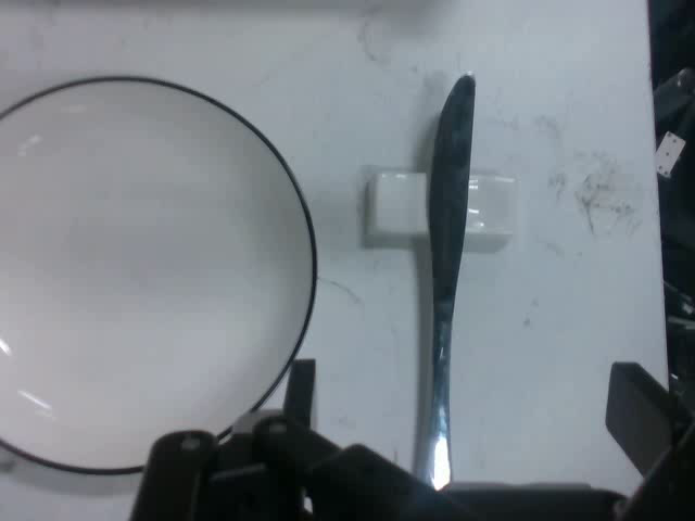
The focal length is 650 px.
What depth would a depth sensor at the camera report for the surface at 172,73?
0.336 metres

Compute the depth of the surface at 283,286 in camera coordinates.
0.320 metres

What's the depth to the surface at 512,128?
0.342 metres

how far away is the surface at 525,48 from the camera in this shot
0.350 metres

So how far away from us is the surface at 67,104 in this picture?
0.313 metres

